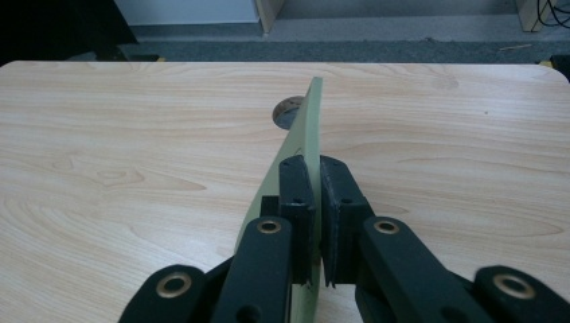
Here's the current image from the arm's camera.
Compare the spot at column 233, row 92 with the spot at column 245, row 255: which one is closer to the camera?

spot at column 245, row 255

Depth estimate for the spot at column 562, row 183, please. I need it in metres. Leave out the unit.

0.216

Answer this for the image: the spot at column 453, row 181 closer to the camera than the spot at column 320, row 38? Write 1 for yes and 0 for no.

1

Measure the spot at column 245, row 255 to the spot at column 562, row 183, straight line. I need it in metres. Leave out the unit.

0.264

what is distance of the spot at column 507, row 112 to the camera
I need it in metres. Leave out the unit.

0.261

